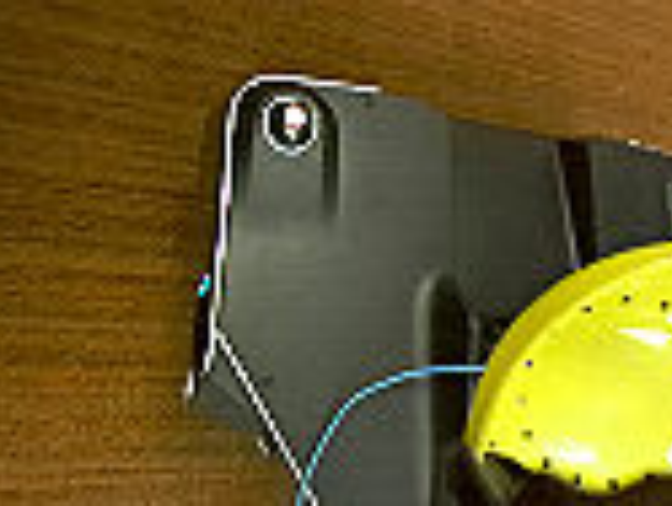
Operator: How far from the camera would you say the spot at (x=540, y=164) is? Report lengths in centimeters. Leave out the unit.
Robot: 60.3
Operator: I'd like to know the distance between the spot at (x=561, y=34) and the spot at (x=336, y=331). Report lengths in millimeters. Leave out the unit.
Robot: 750
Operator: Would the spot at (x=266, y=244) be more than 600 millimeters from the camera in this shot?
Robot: no
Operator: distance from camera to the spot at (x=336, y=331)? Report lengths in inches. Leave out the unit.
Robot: 17.3
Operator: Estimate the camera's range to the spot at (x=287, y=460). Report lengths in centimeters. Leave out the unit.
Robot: 40.5
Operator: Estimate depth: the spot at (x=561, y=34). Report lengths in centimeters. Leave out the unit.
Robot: 85.6
